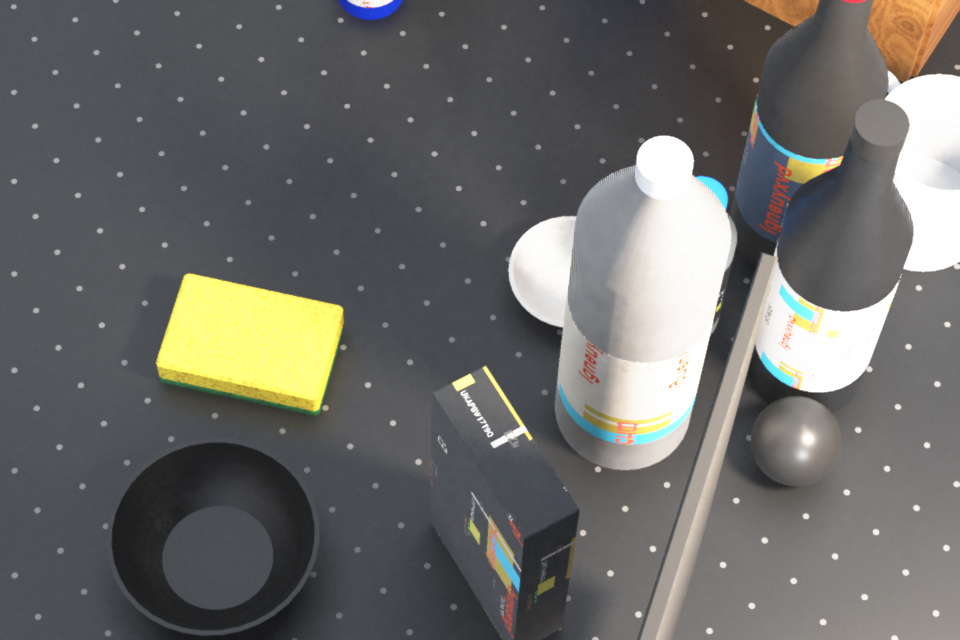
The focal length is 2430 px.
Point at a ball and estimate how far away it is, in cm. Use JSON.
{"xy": [796, 441], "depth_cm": 150.6}
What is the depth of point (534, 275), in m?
1.611
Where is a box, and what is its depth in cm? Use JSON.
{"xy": [500, 508], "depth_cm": 134.2}
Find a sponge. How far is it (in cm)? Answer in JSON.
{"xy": [251, 344], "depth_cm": 155.9}
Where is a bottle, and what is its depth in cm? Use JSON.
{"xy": [639, 308], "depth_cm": 135.6}
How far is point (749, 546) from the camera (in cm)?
153.1
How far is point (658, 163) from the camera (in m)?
1.296
